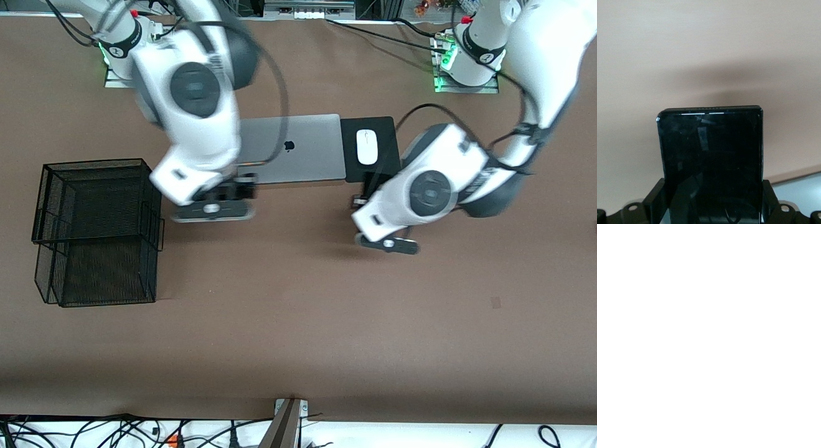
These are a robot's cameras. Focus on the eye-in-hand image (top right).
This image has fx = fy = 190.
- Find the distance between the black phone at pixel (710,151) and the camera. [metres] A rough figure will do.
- 0.13 metres
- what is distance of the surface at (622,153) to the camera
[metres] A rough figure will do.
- 0.31 metres
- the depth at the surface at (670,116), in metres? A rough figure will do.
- 0.13 metres
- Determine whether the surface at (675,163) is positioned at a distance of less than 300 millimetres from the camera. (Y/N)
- Y
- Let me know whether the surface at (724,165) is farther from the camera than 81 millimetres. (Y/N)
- Y
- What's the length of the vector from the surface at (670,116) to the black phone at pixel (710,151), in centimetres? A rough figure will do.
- 4 centimetres
